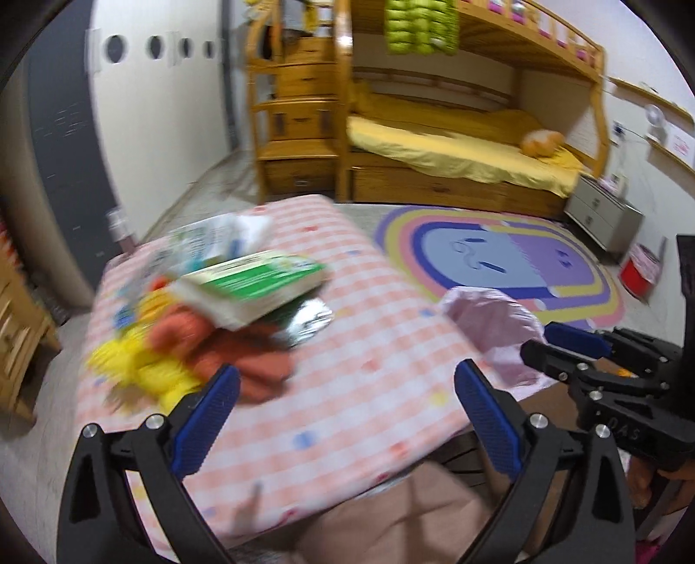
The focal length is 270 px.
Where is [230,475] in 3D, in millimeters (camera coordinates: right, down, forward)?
(-90, 140, 157)

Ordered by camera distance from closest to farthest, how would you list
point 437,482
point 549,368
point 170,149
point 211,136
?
1. point 549,368
2. point 437,482
3. point 170,149
4. point 211,136

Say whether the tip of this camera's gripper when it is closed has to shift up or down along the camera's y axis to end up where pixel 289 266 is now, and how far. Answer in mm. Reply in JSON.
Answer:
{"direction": "up", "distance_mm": 62}

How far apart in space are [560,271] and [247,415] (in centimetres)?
143.2

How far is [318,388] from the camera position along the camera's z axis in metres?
0.219

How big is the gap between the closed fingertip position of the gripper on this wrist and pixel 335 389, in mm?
100

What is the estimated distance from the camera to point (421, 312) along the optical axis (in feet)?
0.939

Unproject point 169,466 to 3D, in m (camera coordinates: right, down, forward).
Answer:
(-0.046, 0.045, 0.047)

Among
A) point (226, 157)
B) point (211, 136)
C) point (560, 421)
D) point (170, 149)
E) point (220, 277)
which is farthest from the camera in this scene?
point (226, 157)

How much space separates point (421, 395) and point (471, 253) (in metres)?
1.035

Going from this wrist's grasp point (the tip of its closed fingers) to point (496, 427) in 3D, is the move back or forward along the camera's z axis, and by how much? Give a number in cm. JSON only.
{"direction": "back", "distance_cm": 6.0}

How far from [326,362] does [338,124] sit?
3.997 feet

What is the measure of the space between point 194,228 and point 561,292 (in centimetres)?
132.3

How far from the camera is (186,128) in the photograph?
1.303m

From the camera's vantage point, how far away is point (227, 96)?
176.6cm

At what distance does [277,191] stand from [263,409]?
1.458 meters

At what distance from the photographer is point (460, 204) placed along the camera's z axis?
1.372 m

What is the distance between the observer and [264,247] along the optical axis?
367 millimetres

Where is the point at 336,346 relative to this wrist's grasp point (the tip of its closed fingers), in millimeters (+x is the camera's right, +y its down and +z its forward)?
(-10, 16, 120)

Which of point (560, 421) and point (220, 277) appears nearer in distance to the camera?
point (220, 277)

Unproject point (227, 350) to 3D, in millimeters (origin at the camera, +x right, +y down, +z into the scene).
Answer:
(-97, 47, 201)

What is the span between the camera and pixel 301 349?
0.811 ft

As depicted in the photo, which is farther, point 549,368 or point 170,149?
point 170,149

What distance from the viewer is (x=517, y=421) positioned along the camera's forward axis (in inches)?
2.58

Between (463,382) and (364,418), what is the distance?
121mm

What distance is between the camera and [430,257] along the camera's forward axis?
1.055 m

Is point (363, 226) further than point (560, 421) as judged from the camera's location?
Yes
